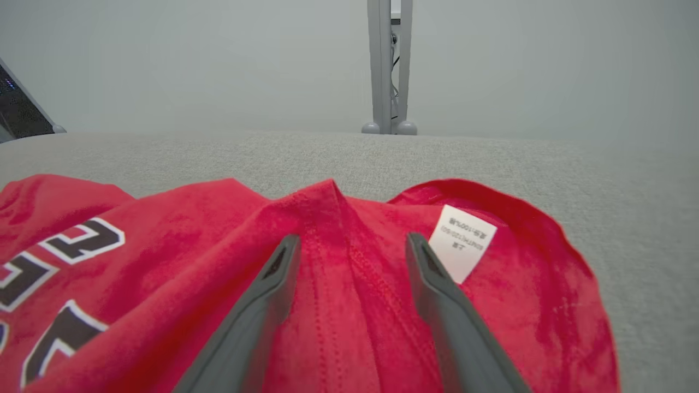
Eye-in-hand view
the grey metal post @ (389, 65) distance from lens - 47 cm
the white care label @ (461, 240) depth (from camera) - 12 cm
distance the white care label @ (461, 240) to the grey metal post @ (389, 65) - 45 cm
